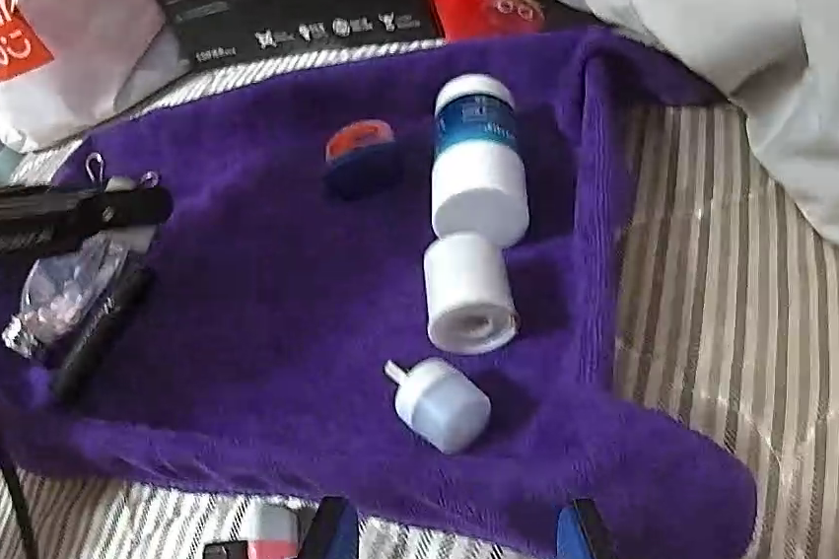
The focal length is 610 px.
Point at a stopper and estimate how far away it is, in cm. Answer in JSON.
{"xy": [442, 404], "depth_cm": 18.0}
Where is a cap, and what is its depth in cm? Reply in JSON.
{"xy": [467, 289], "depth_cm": 19.2}
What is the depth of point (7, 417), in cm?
22.2
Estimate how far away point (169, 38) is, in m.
0.384
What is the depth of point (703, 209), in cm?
22.5
